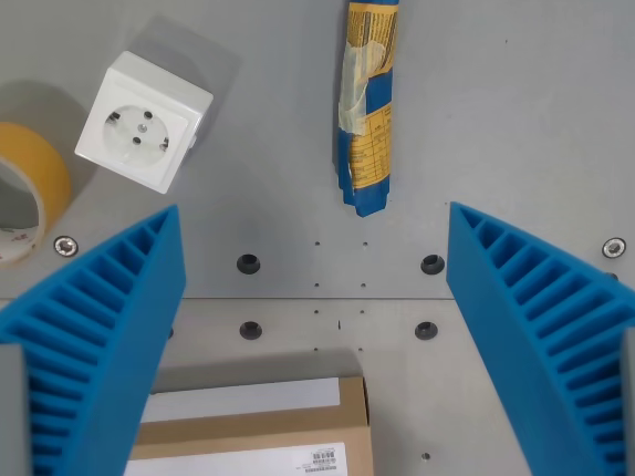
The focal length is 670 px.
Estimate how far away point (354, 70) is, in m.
0.413
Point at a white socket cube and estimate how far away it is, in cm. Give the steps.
Location: (144, 122)
Endpoints: (120, 173), (166, 71)
Size in pixels = √((166 - 120)² + (173 - 71)²) = 112 px
Actual size ≈ 7.3 cm
Depth = focal length · actual size / size in pixels = 670 · 7.3 / 112 = 43.7 cm
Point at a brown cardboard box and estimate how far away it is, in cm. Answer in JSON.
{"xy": [343, 423], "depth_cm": 50.4}
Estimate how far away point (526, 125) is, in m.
0.465
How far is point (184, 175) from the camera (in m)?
0.477
